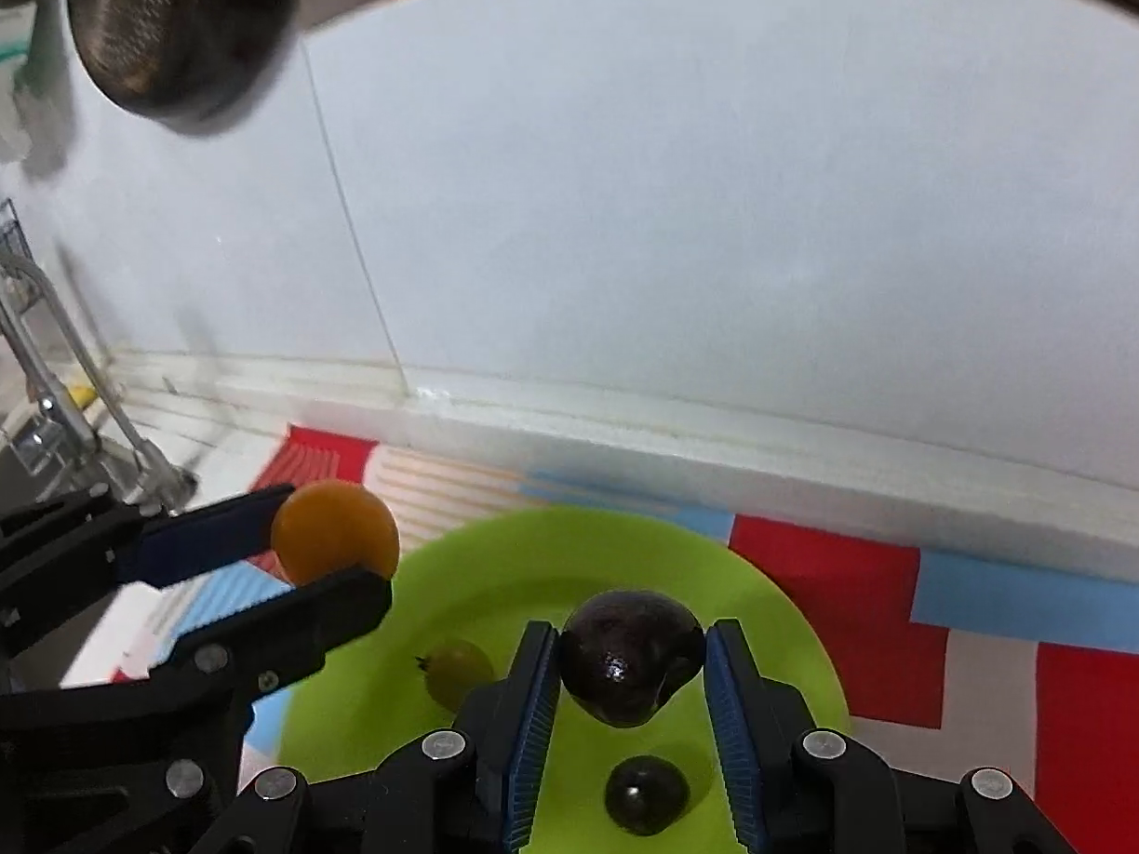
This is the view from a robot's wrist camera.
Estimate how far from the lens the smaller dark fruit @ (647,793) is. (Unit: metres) About 0.163 metres.
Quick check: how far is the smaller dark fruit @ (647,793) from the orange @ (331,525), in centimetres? Roughly 12.3 centimetres.
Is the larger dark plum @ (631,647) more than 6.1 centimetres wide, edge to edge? nope
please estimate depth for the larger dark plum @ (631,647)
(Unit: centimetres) About 10.9 centimetres.
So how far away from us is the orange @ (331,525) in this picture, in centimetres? Maybe 12.8 centimetres.
